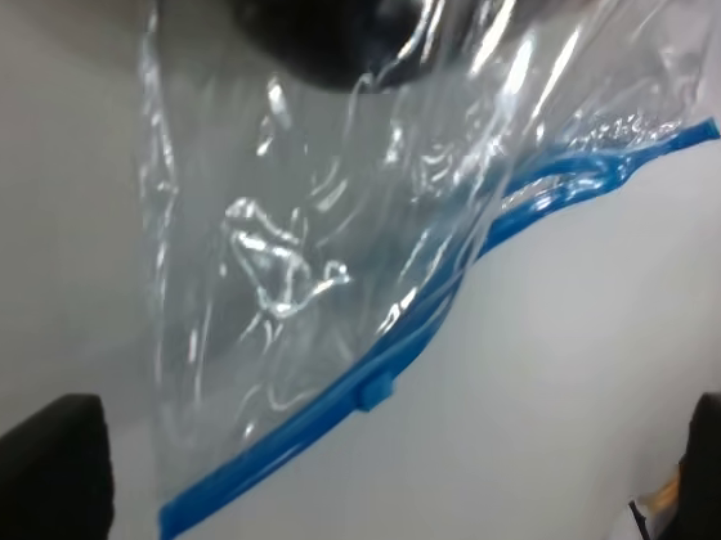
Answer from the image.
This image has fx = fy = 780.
**Estimate how far the surface at <258, 217> lies from the bag at <345, 246> in the physical scene.
A: 0.2 in
B: 0.7 in
C: 1.4 in
D: 0.4 in**
C

**Estimate how far the surface at <437, 165> lies from the surface at <371, 282> in the physical scene.
A: 1.9 in
B: 3.5 in
C: 1.0 in
D: 0.5 in**
A

**Estimate how far the surface at <390, 202> lies from the surface at <474, 179> in the physical scene.
A: 3.7 in
B: 2.6 in
C: 1.3 in
D: 1.8 in**
D

**Estimate how far the surface at <703, 319> lies from the surface at <471, 442> in the physical scene.
A: 11.3 in
B: 6.6 in**
A

**Depth estimate for the bag at <345, 246>, please.
A: 9.0 in
B: 15.2 in**
A

**How far from the camera would you say the surface at <371, 282> is?
A: 9.3 in
B: 2.6 in
C: 4.9 in
D: 17.7 in**
A

**Tell me the distance from the camera to the surface at <703, 319>.
A: 29.0 in
B: 20.4 in**
B

**Range to the surface at <471, 442>?
A: 7.2 in
B: 4.4 in
C: 11.9 in**
C

